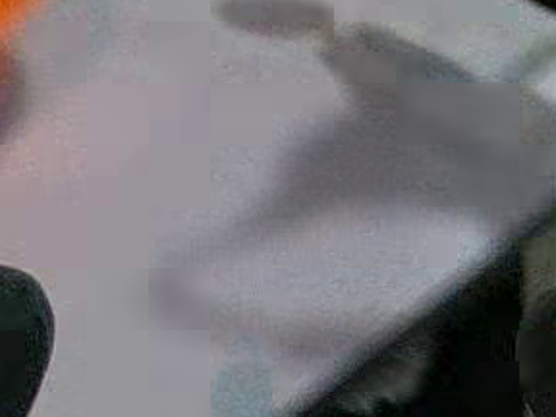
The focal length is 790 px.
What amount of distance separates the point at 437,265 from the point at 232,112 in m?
0.111

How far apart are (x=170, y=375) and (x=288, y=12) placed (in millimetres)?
199

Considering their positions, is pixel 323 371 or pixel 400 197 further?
pixel 400 197

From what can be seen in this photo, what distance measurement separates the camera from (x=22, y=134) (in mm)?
321

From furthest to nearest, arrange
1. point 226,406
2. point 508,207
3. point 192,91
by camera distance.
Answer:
1. point 192,91
2. point 508,207
3. point 226,406

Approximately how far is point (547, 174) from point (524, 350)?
184 millimetres

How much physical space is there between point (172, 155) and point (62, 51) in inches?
3.99

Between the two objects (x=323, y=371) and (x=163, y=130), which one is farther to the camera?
(x=163, y=130)

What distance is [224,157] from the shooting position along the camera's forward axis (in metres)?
0.299

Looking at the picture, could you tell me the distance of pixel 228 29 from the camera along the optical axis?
0.362m

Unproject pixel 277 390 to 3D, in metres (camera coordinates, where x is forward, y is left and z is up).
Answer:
(0.222, 0.000, -0.052)

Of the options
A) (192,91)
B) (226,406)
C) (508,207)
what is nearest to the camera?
(226,406)

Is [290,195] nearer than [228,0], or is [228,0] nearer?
[290,195]

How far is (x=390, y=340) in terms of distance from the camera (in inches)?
9.31

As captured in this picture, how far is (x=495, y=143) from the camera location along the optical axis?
0.944ft

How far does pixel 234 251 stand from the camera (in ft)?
0.863

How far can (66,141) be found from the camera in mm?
314

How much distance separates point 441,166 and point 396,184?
0.058 ft

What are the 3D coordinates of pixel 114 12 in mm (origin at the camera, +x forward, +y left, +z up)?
(384, 81, 97)

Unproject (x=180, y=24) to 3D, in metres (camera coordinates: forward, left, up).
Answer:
(0.369, 0.046, 0.087)

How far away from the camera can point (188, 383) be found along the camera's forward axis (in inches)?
8.93

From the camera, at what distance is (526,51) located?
1.059 ft

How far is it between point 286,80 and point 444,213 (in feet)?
0.325
